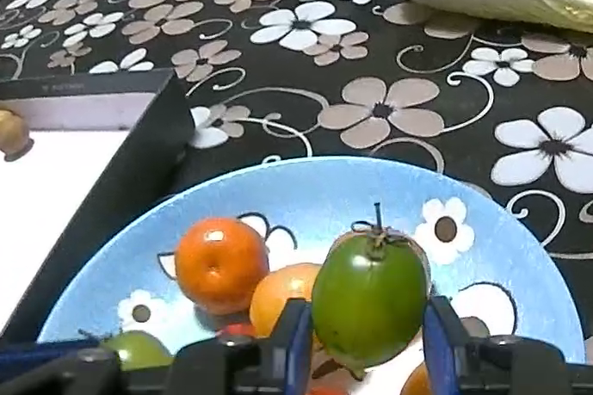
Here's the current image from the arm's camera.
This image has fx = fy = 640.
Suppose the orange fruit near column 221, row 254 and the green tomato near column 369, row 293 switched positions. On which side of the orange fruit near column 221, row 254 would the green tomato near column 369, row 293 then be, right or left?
left
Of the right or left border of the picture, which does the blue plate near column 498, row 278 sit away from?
left
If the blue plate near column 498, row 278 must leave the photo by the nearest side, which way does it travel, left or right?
right
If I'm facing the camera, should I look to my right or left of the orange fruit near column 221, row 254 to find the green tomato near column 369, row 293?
left
